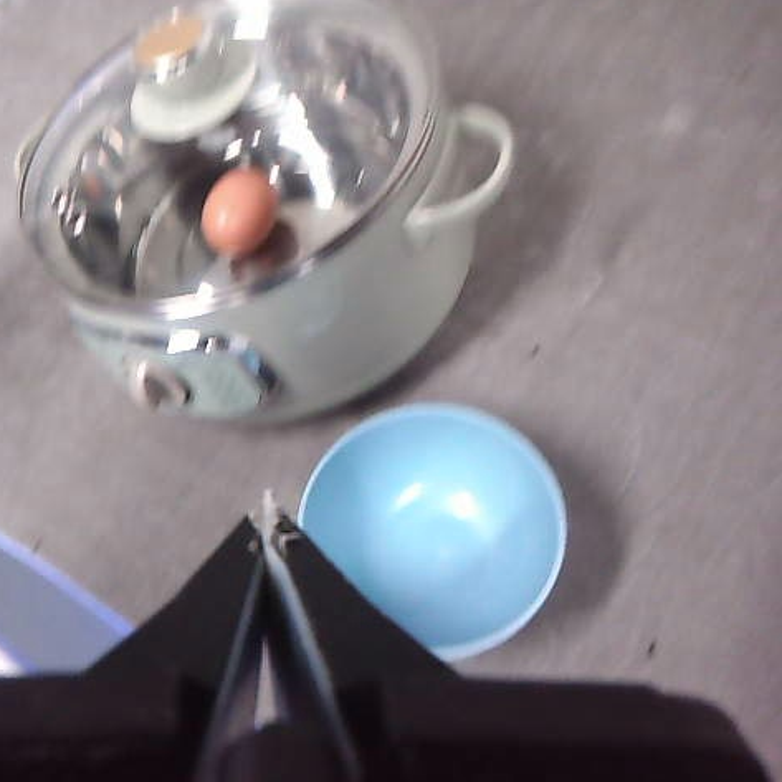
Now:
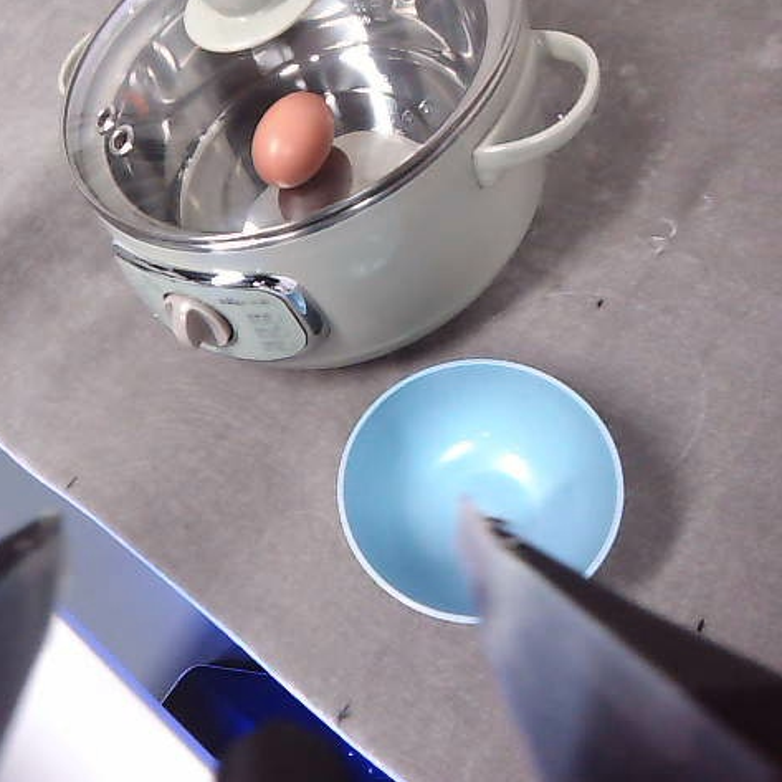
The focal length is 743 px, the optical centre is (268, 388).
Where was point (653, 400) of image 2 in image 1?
[589, 439]
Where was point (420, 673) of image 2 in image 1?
hidden
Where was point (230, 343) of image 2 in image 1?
[188, 402]
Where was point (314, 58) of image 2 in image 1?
[258, 136]
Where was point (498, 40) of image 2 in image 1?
[419, 119]
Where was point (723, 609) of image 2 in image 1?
[671, 631]
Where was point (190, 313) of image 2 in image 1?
[148, 375]
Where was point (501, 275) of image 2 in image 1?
[443, 328]
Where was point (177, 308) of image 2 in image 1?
[135, 371]
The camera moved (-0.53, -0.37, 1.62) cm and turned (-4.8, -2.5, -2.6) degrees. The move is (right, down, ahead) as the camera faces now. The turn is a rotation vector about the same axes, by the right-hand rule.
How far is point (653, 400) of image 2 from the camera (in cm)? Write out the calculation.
In image 1: (589, 439)
Lens distortion: small
Corrected for the turn = (589, 439) rotated by (4.8, 2.5, 2.6) degrees = (626, 393)
Parallax in x = 626 − 653 = -27 px
Pixels from centre = 626 − 268 = 358 px
Depth = (focal length × move right − pixels from centre × move ahead) / parallax = (743 × (-0.53) − 358 × 1.62) / (-27) = (-393.79 − 579.96) / (-27) = -973.75 / (-27) = 36.1 cm
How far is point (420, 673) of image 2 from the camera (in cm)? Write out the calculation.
In image 1: hidden, so can't triangulate
Depth ≈ 35.2 cm
